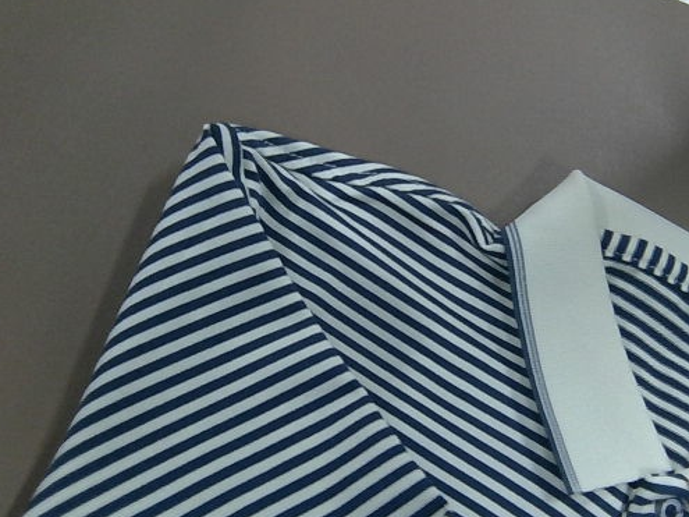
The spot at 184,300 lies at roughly two hundred fourteen millimetres from the camera.
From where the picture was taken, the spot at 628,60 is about two hundred eighty-nine millimetres away.
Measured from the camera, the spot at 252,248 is two hundred twenty-one millimetres away.
